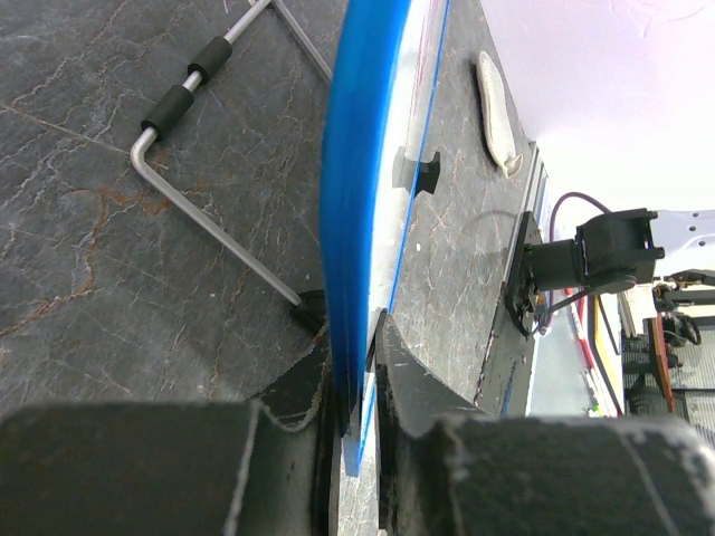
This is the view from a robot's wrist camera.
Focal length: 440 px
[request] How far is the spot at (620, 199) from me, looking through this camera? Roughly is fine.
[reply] 33 inches
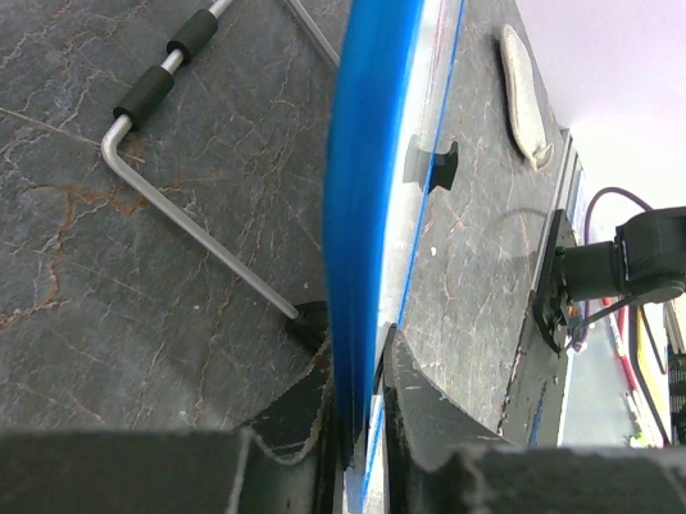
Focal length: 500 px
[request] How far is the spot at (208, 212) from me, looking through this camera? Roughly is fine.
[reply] 8 inches
